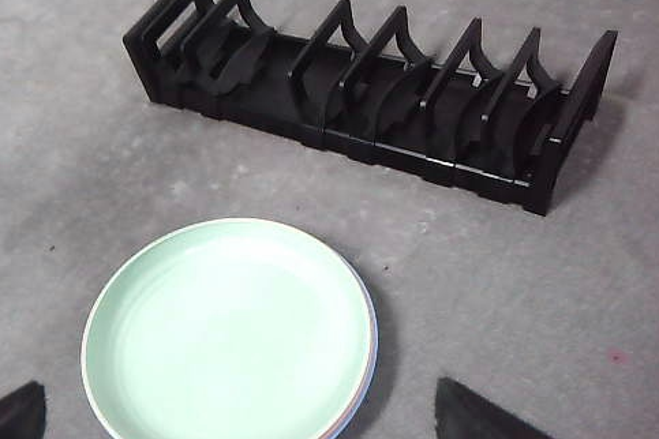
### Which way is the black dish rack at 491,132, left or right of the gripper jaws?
right

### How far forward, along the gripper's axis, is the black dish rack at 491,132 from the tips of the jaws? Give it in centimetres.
34.2 centimetres

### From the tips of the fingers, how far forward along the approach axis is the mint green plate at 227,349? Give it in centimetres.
29.1 centimetres

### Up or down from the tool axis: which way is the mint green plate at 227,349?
down

